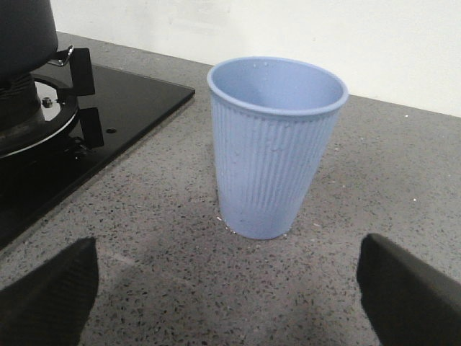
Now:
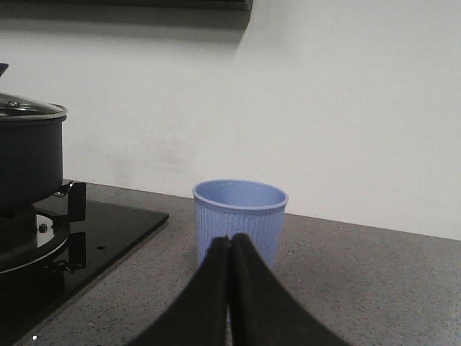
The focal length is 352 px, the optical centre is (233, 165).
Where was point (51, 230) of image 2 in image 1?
[57, 104]
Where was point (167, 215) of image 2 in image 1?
[192, 91]
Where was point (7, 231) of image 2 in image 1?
out of view
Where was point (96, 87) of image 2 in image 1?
out of view
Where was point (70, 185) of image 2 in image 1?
[70, 51]
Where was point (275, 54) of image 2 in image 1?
out of view
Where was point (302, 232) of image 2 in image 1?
[355, 120]
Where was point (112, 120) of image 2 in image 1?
out of view
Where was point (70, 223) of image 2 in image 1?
[78, 98]
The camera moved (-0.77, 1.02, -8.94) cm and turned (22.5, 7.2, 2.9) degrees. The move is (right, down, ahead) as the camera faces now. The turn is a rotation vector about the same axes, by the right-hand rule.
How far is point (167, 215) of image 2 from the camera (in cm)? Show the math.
Same point in image 1: (192, 91)
Lens distortion: small
Without the rotation = (192, 91) rotated by (-22.5, -7.2, -2.9) degrees = (146, 234)
Parallax in x = 146 - 167 = -21 px
Pixels from centre = 146 - 233 = -87 px
Depth = (focal length · move right - pixels from centre · move ahead) / parallax = (352 · (-0.77) - (-87) · (-8.94)) / (-21) = (-271.04 - 777.78) / (-21) = -1048.82 / (-21) = 49.9 cm
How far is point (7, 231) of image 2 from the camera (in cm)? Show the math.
Same point in image 1: out of view, so can't triangulate
Estimated depth ≈ 35.7 cm
